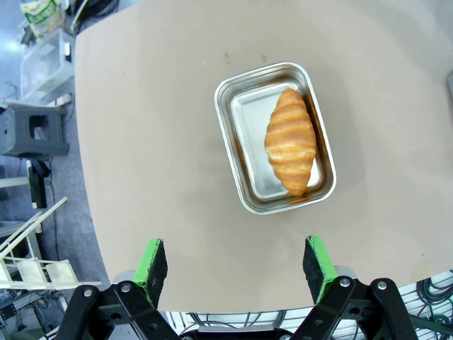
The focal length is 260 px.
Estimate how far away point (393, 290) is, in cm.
8.1
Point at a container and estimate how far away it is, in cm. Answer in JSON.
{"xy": [245, 97], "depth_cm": 37.1}
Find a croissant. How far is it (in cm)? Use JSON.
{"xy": [290, 142], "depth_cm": 32.3}
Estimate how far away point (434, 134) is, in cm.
31.0
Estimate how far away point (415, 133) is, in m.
0.320
